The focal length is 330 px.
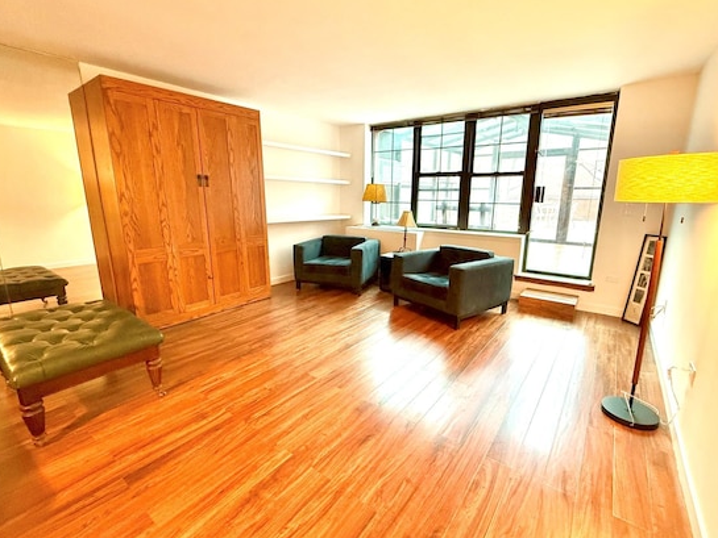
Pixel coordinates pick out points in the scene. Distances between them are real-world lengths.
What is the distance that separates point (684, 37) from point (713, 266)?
1719mm

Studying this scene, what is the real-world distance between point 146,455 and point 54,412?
32.6 inches

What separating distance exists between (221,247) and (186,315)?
770mm

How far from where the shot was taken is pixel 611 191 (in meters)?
3.37

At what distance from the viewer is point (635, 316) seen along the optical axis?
10.8 feet

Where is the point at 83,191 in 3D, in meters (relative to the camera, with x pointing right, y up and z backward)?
(-2.38, 0.67, -2.82)

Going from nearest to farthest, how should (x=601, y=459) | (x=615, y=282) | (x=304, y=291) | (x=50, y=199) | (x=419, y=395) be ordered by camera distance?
(x=601, y=459) < (x=419, y=395) < (x=50, y=199) < (x=615, y=282) < (x=304, y=291)

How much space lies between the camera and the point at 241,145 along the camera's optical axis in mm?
3500

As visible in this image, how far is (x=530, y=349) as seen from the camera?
2.78 metres

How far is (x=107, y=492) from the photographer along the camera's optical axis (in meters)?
1.46

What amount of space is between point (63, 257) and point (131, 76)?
69.2 inches

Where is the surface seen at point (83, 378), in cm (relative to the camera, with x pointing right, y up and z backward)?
(-154, -61, -183)

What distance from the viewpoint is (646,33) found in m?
2.19

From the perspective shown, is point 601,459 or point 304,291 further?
point 304,291

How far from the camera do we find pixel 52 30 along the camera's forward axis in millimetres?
2230

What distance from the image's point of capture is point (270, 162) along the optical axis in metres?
4.45

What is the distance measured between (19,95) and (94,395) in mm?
2369

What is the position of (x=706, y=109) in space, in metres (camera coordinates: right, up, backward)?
(2.60, 1.19, -2.39)

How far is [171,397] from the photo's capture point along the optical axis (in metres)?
2.11

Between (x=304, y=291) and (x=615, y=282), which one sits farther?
(x=304, y=291)

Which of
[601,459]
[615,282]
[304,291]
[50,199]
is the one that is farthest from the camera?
[304,291]

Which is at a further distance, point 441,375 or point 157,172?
point 157,172

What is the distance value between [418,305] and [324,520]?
2.75 metres
